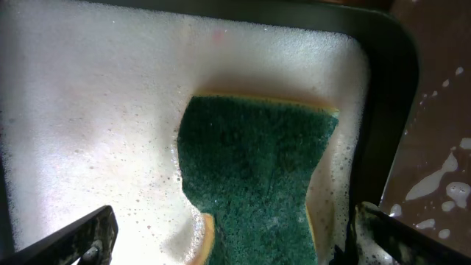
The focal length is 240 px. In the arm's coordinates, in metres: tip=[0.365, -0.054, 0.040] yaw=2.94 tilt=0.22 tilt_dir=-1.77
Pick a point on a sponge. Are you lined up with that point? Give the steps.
Sponge: pixel (254, 169)
Where the gripper would land: (234, 189)
Gap right in the image ≈ 0.009 m
Gap up in the image ≈ 0.011 m
Image right, in the arm's axes = (cos(yaw), sin(yaw)) = (cos(2.94), sin(2.94)) = (-0.980, 0.200)
Image up, in the arm's axes = (-sin(yaw), cos(yaw)) = (-0.200, -0.980)
Move = gap right · image right + gap up · image up = 0.009 · (-0.980, 0.200) + 0.011 · (-0.200, -0.980) = (-0.011, -0.009) m
New position = tip + move = (0.365, -0.054) + (-0.011, -0.009) = (0.354, -0.063) m
Length of the move = √((-0.011)² + (-0.009)²) = 0.014 m
Lined up (within 0.02 m)? 0.014 < 0.02, so yes
